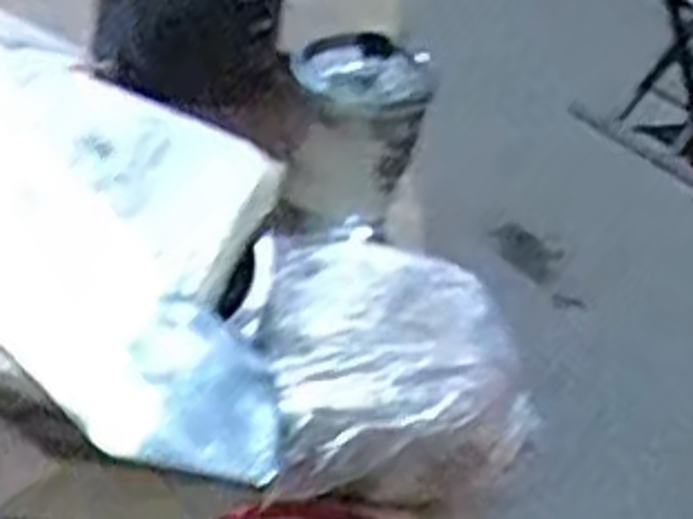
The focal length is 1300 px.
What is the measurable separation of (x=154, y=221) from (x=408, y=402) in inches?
6.53

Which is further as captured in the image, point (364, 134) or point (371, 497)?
point (364, 134)

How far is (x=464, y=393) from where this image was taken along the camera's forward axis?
630mm

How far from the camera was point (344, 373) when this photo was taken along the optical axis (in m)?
0.630

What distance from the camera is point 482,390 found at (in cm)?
63.8

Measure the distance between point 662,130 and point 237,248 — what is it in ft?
6.839

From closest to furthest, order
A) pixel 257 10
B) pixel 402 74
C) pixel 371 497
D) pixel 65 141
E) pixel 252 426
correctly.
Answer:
pixel 252 426, pixel 371 497, pixel 65 141, pixel 402 74, pixel 257 10

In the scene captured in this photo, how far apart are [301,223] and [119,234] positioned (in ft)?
0.601

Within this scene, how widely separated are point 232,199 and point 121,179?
0.203 ft

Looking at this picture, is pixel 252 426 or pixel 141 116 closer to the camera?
pixel 252 426

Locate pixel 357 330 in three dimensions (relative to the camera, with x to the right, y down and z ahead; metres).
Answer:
(0.005, 0.035, 0.640)

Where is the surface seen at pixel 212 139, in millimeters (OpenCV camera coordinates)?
(-75, -67, 725)

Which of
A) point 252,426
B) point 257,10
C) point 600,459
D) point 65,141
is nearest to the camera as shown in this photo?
point 252,426

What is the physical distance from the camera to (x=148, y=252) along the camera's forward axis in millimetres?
662

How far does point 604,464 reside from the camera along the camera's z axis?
4.844ft

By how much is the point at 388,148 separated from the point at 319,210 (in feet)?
0.273

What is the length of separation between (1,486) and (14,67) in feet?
0.794

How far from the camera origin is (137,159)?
694mm

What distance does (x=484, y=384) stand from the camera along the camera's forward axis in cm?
63.9

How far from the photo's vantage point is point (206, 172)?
70.5 centimetres

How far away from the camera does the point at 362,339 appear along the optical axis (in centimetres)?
64.0

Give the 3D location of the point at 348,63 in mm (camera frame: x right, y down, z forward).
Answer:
(1, -118, 779)

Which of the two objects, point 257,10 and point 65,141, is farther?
point 257,10
